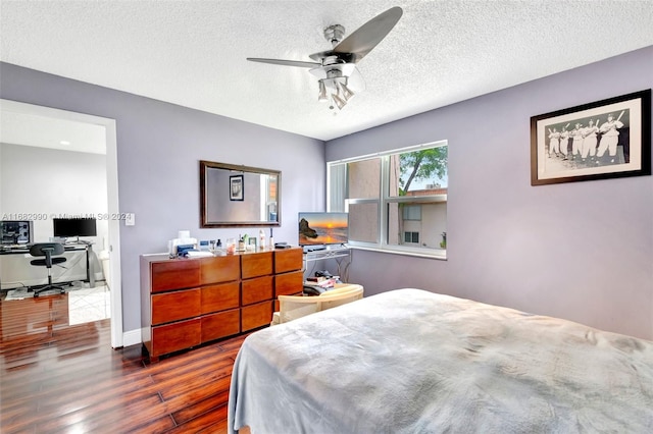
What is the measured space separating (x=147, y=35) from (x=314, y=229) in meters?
2.70

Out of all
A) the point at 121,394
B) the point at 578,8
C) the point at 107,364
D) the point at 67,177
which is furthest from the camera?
the point at 67,177

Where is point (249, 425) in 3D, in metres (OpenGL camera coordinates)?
(-0.37, -1.00, -1.34)

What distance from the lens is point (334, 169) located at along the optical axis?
4613 mm

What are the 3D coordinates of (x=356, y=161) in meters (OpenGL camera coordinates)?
(0.46, 0.85, -4.27)

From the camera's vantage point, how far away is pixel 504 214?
2.69m

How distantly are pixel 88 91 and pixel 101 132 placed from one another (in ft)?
6.42

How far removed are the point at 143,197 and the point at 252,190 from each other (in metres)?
1.24

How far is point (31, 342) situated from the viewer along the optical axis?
279 centimetres

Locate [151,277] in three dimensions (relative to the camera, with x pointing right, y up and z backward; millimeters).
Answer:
(-1539, -534, -2465)

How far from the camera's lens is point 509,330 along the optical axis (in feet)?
4.89

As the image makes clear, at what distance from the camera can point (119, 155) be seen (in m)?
2.75

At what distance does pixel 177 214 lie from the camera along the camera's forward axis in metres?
3.12

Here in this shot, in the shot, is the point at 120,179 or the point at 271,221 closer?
the point at 120,179

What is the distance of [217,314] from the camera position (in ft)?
9.32

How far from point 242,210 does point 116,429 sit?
2.38 m

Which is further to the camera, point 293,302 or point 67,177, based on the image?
point 67,177

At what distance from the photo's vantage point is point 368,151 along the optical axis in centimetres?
398

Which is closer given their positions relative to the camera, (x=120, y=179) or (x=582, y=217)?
(x=582, y=217)

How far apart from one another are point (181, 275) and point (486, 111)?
3360mm

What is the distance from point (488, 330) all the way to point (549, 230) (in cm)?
151

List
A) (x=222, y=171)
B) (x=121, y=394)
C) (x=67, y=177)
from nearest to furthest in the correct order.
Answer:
(x=121, y=394), (x=222, y=171), (x=67, y=177)

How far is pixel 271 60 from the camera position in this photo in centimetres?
164
